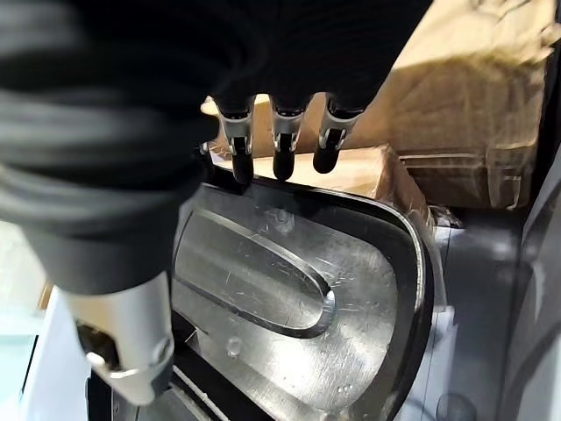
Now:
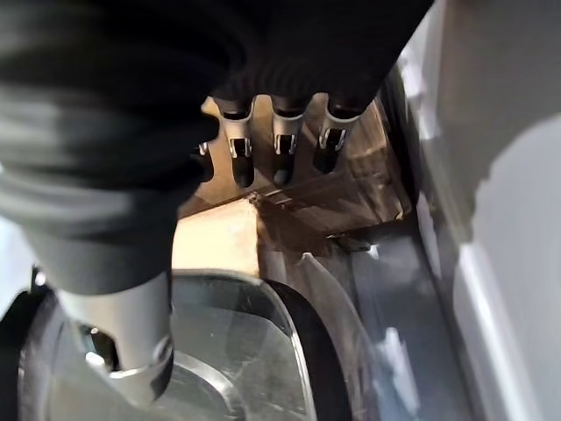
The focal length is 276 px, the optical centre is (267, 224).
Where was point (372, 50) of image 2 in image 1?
on the gripper
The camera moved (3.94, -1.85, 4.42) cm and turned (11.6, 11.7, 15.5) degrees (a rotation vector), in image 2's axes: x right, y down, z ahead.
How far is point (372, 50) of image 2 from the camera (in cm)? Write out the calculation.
Same point in image 1: it moves with the camera, so can't triangulate
Depth: about 7.4 cm
